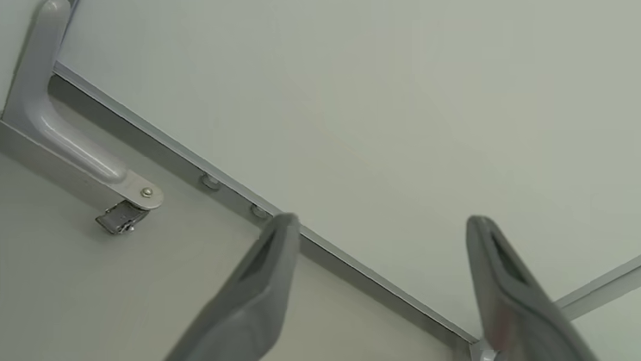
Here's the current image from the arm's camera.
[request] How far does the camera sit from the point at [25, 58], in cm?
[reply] About 48.4cm
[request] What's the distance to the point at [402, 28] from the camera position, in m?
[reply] About 0.544m
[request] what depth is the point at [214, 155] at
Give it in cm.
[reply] About 69.8cm
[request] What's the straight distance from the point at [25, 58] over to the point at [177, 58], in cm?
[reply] About 18.2cm
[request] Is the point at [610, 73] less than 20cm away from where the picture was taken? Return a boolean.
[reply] False
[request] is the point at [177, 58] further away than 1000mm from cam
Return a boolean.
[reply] False
